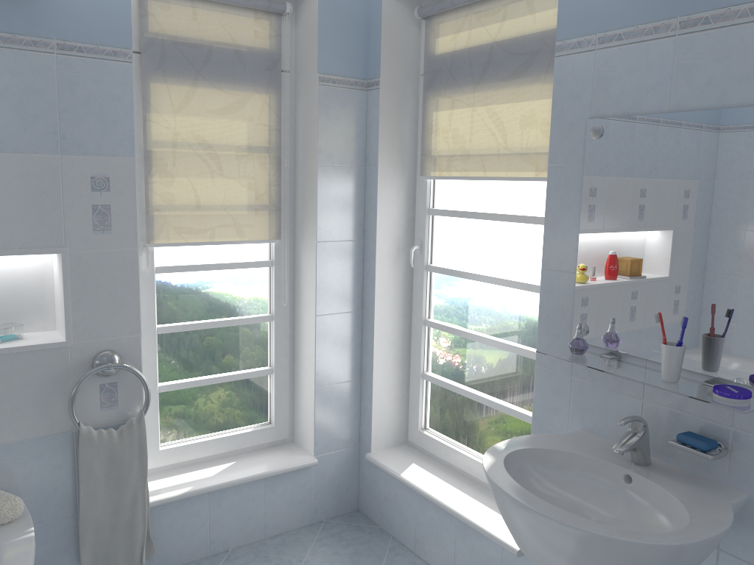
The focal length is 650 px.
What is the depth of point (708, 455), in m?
1.683
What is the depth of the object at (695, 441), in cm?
169.3
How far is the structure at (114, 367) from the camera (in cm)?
243.5
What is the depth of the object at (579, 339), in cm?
194.3
